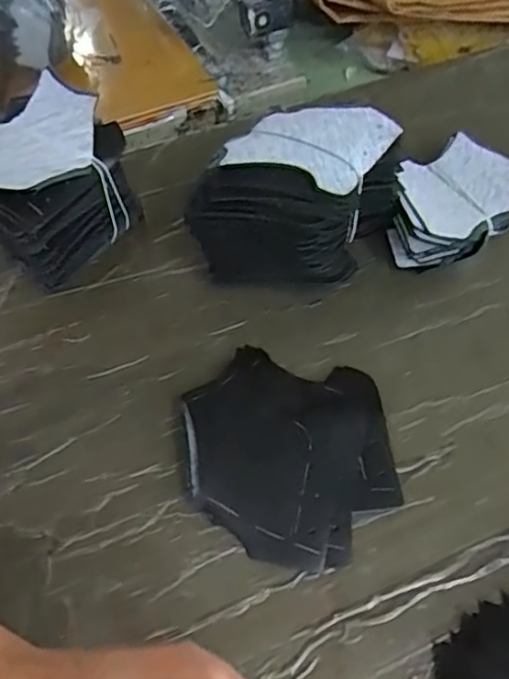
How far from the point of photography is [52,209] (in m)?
0.411

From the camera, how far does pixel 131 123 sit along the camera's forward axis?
0.622 metres

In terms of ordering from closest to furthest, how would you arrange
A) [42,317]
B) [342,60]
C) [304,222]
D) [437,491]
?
1. [437,491]
2. [304,222]
3. [42,317]
4. [342,60]

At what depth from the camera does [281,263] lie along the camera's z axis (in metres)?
0.445

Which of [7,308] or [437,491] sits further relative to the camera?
[7,308]

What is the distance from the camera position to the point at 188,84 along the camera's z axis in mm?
656

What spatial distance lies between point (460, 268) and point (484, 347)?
0.248ft

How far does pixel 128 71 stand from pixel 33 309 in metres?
0.373

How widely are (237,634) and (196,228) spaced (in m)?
0.278

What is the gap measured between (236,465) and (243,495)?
2.0 cm

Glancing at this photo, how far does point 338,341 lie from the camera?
45.0 cm

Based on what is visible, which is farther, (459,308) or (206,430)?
(459,308)

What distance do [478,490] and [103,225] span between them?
0.337 metres

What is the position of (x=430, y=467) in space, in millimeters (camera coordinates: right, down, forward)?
(115, 83, 389)

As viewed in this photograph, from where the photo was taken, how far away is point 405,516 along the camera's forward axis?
0.369 meters

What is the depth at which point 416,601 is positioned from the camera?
34.1 cm

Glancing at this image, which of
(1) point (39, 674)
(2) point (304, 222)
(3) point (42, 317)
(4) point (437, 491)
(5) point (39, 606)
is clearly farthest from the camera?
(3) point (42, 317)

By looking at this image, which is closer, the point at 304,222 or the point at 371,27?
the point at 304,222

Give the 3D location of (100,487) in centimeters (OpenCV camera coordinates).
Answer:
(-9.9, 9.5, 37.9)

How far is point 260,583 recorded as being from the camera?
34.7cm

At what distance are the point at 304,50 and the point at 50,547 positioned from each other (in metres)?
0.715

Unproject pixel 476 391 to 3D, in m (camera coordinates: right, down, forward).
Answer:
(0.157, 0.037, 0.423)

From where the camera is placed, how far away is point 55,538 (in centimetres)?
36.0
